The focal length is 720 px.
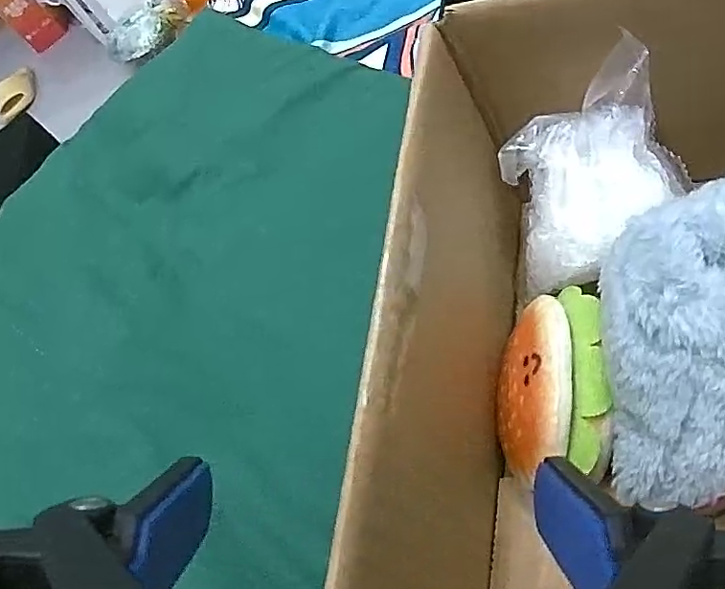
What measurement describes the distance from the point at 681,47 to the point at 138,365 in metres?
0.286

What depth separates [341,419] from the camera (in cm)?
28.1

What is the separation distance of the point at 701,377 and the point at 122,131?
0.430 m

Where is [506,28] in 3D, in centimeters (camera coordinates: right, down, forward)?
(4.4, -8.3, 20.7)

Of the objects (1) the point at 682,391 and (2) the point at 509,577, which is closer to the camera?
(1) the point at 682,391

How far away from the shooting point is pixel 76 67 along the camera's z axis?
164.3cm

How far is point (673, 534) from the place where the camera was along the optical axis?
0.279ft

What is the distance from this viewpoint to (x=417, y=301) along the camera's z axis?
0.569 feet

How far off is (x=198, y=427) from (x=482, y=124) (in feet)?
0.594

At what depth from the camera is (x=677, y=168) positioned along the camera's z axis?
0.218 meters

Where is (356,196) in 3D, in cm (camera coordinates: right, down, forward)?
(-0.3, -4.7, 34.0)

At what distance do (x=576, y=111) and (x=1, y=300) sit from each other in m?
0.387

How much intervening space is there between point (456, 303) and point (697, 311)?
6.8 centimetres

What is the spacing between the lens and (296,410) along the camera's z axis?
0.294 metres

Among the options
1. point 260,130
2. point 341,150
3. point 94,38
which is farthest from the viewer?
point 94,38

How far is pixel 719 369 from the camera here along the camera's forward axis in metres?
0.148

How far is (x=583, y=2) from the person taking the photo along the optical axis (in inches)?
7.59

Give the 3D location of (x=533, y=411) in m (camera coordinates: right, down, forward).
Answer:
(0.046, 0.032, 0.187)

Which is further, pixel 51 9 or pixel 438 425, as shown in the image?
pixel 51 9

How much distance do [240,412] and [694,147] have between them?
0.214 meters

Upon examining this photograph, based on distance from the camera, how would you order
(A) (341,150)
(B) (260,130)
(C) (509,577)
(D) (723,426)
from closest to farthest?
1. (D) (723,426)
2. (C) (509,577)
3. (A) (341,150)
4. (B) (260,130)

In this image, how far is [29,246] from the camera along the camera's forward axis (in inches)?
17.93

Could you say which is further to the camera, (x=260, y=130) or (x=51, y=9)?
(x=51, y=9)
